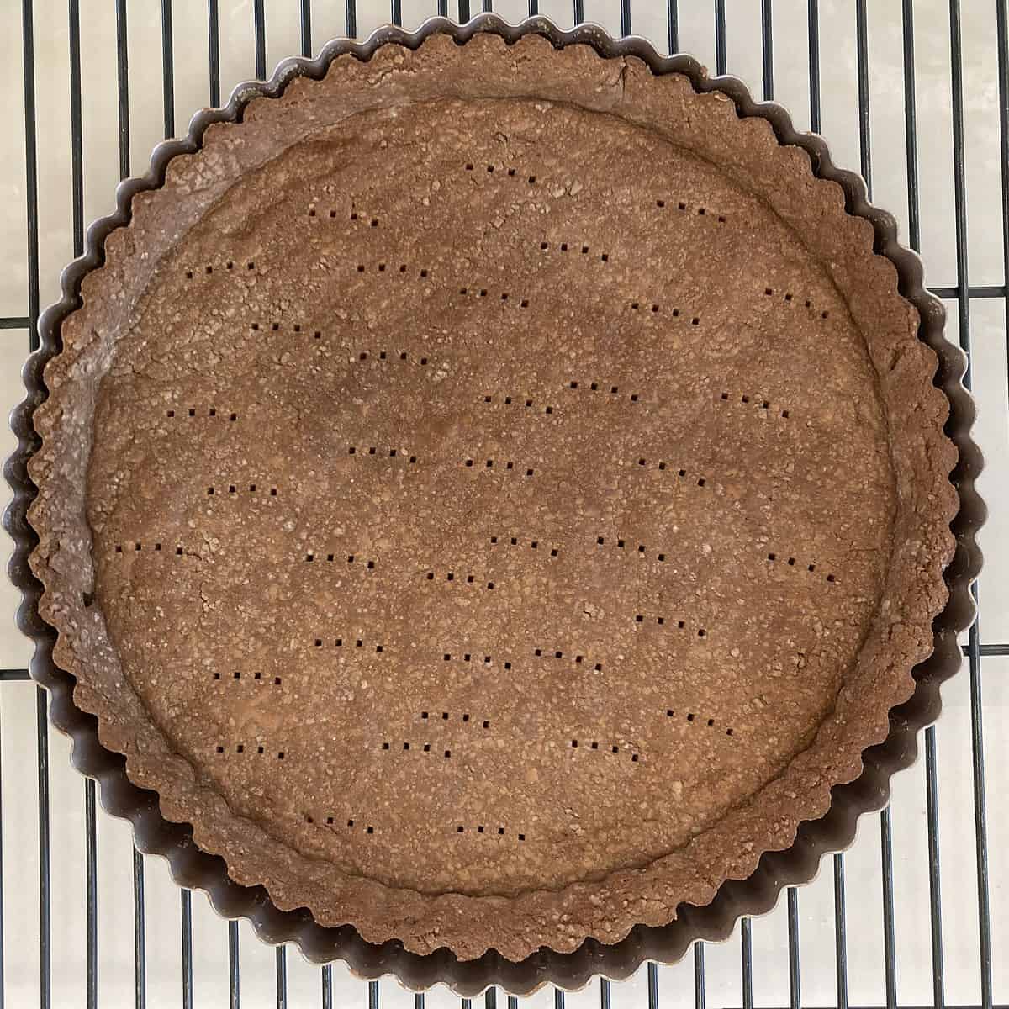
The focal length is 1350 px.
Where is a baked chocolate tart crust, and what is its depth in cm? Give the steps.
Position in the image: (609, 456)
Edge pixels: (57, 640), (940, 343)
Apparent size = √((940 - 57)² + (640 - 343)²) = 932 px
Physical size ≈ 24.3 cm
Depth = focal length · physical size / apparent size = 1350 · 24.3 / 932 = 35.2 cm
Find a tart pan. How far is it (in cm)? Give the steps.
Position in the image: (584, 954)
Edge pixels: (104, 799), (958, 361)
Apparent size = √((958 - 104)² + (799 - 361)²) = 960 px
Physical size ≈ 24.2 cm
Depth = focal length · physical size / apparent size = 1350 · 24.2 / 960 = 34.0 cm
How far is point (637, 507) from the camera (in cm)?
35.1
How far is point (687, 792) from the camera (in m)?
0.351
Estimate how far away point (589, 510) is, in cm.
35.1
